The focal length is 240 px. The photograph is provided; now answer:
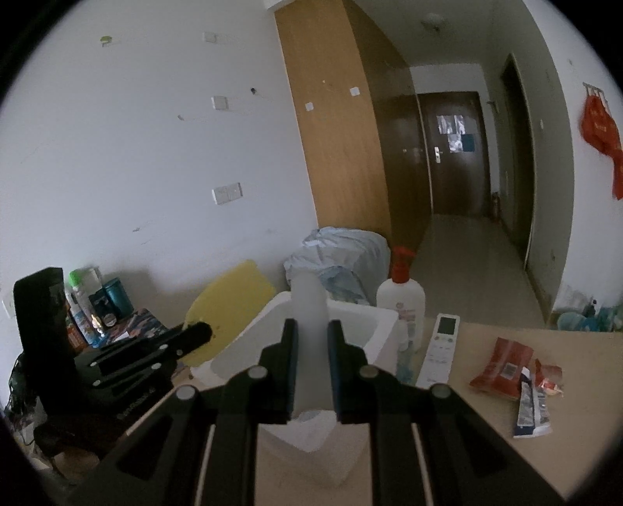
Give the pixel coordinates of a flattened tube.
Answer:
(532, 413)

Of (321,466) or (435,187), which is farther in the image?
(435,187)

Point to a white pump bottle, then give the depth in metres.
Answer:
(401, 300), 0.334 metres

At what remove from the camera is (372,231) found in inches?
65.05

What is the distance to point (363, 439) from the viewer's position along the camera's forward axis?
0.729ft

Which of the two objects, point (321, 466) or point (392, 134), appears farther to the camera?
point (392, 134)

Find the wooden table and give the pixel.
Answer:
(483, 413)

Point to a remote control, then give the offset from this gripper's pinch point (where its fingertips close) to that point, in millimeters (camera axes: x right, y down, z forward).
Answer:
[438,352], offset (211, 111, 212)

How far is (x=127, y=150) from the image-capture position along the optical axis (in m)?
0.69

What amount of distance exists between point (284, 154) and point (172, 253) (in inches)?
38.33

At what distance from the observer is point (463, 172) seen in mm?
2946

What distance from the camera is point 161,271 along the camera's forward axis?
0.91 m

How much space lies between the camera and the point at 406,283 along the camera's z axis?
12.99 inches

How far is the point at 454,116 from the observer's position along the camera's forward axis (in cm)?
261.2

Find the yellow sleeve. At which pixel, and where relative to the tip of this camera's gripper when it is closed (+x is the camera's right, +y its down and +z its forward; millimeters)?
(230, 304), offset (-71, -3, 64)

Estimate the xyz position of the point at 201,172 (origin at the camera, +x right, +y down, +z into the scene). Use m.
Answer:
(-0.545, -0.456, 1.019)

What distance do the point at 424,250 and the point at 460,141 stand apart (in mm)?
2026

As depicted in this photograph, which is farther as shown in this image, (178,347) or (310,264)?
(310,264)

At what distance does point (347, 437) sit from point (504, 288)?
2042 millimetres

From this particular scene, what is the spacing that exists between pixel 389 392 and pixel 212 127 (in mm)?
1329

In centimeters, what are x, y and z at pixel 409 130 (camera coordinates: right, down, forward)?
(104.5, -143.6, 211.0)

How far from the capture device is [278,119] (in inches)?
54.58
